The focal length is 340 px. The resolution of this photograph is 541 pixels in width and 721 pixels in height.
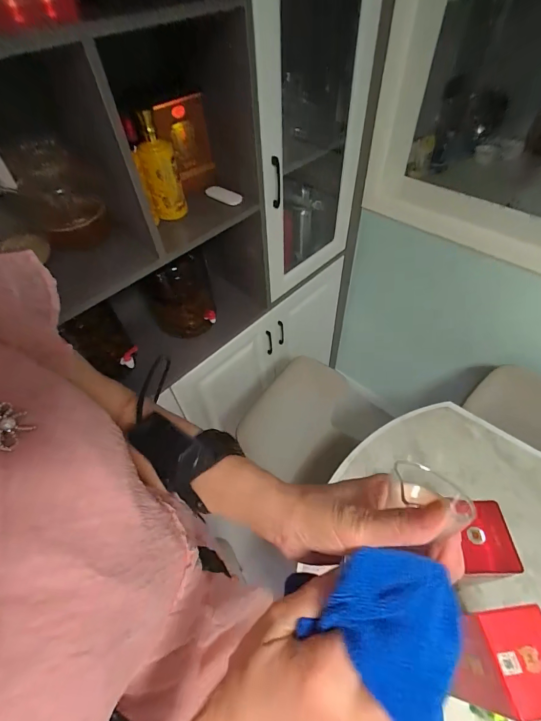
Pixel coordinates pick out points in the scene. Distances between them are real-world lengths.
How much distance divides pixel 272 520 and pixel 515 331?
135.5cm

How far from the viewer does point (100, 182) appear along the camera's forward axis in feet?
2.097

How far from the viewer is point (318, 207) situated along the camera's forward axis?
1.105 m

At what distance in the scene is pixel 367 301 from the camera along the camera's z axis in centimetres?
150.3

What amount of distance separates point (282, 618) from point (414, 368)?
152.1 centimetres

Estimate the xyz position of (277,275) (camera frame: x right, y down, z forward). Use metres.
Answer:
(0.021, -0.268, 1.078)

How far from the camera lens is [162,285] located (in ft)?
2.987

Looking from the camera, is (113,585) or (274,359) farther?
(274,359)

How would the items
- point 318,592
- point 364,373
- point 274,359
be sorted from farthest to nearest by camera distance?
point 364,373
point 274,359
point 318,592

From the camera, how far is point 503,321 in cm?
125.1

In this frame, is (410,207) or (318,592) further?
(410,207)

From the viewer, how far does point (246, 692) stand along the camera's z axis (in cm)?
19.1

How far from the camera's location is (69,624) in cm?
15.3

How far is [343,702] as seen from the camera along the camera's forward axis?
0.168 metres

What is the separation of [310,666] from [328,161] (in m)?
1.087

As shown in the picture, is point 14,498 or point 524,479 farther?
point 524,479

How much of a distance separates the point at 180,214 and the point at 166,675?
787 mm

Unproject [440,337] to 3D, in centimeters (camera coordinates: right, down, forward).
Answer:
(70.9, -9.5, 143.2)

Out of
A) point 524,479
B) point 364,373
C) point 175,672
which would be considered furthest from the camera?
point 364,373

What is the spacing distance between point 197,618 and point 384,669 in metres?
0.232

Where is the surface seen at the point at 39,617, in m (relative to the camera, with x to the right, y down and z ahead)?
(-0.100, 0.111, 0.148)

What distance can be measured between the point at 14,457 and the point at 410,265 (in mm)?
1346

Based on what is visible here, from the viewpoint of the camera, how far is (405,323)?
148.6 cm
